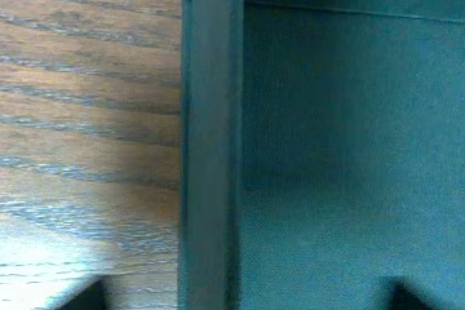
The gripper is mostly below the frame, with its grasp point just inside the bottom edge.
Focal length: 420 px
<question>Distance the end effector must still advance to come level with the box @ [417, 51]? Measure in mm. No need to be exact.</question>
<answer>89</answer>
<question>For this frame, decide whether the end effector is aligned with the box @ [417, 51] to within 50 millimeters.</question>
<answer>no</answer>
